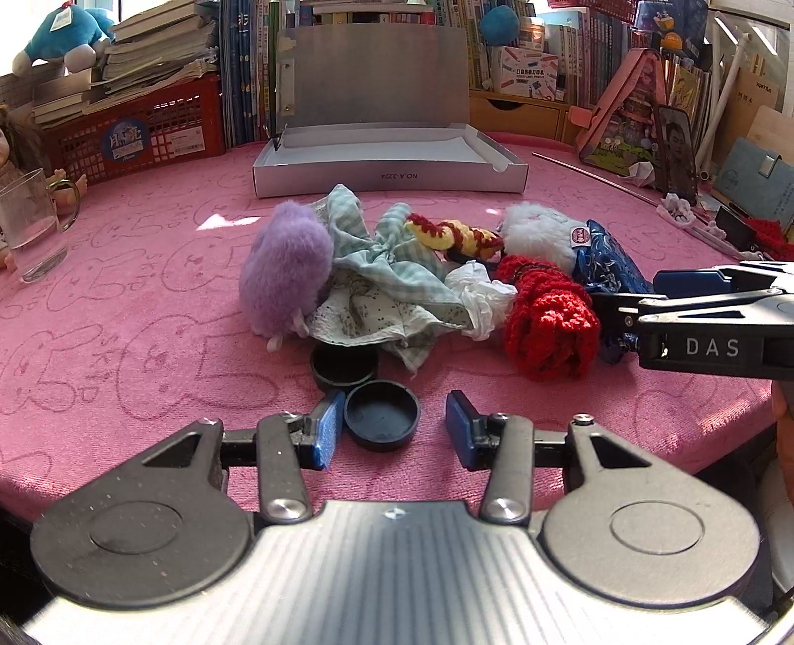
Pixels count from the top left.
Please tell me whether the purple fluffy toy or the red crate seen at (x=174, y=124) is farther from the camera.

red crate

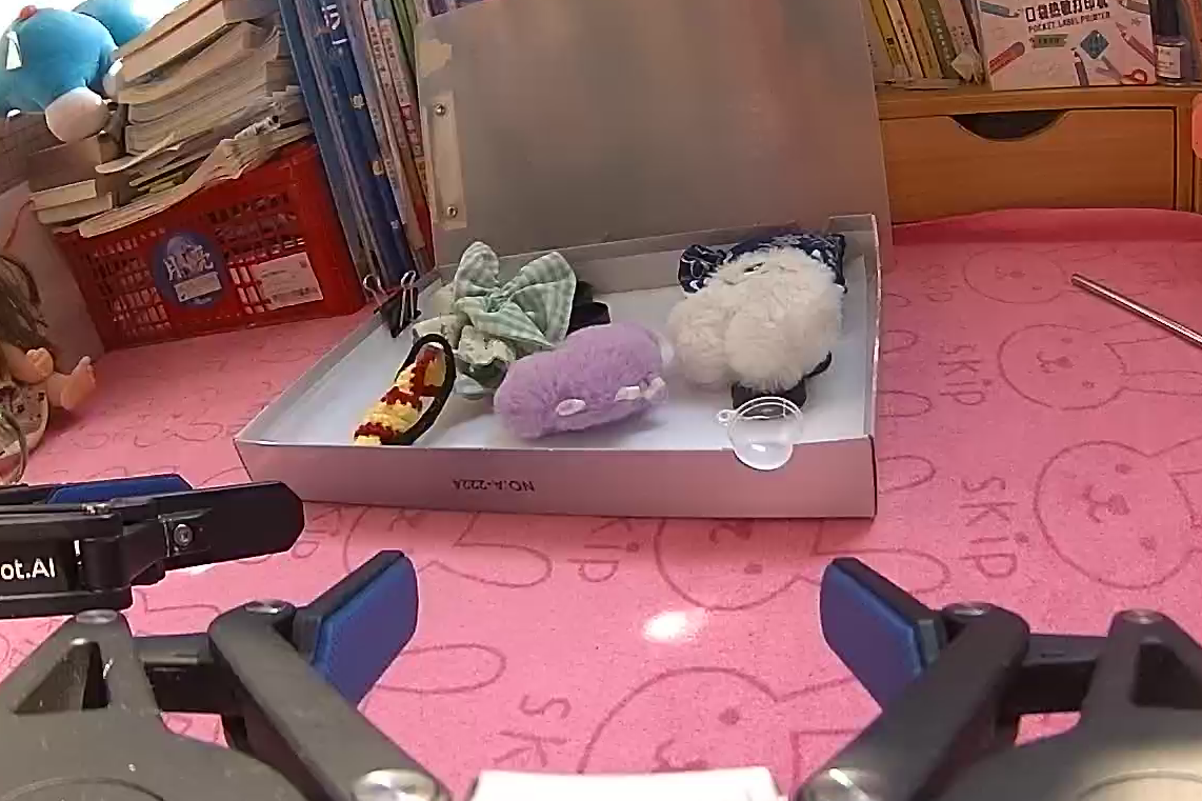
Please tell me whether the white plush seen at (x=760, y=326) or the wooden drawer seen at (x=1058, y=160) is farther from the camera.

wooden drawer

